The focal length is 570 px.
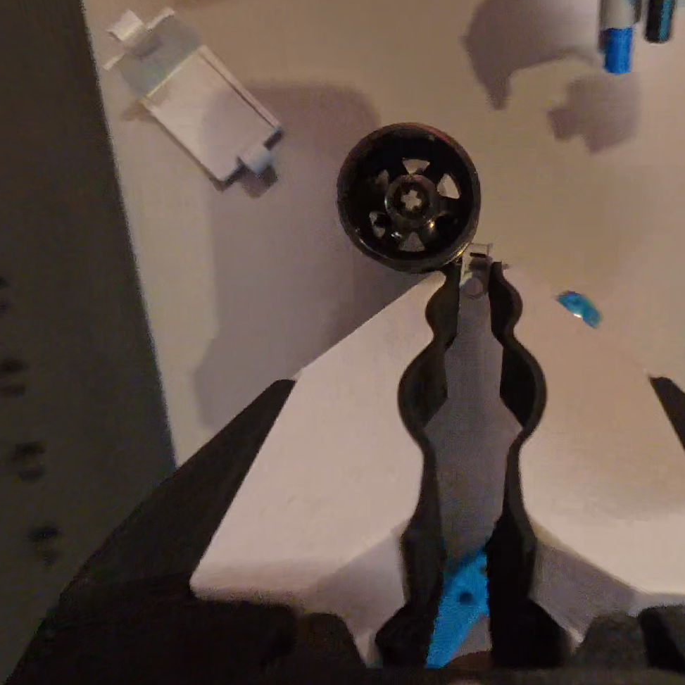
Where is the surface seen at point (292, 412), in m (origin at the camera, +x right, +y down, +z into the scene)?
(-0.006, 0.011, 0.091)

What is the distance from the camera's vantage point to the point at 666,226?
162 millimetres

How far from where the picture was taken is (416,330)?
10.5cm

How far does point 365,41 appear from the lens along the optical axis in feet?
0.559

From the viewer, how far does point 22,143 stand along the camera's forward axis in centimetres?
16.5

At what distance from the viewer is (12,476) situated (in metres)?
0.168

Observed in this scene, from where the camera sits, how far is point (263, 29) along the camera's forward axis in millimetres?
174

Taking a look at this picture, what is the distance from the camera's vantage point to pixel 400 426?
0.281ft

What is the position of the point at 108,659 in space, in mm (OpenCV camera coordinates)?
(-22, 32, 65)

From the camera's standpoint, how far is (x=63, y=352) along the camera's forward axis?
0.167 meters

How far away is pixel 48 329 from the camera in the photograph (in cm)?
16.7

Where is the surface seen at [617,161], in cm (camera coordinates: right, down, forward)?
(8.7, -5.7, 16.3)
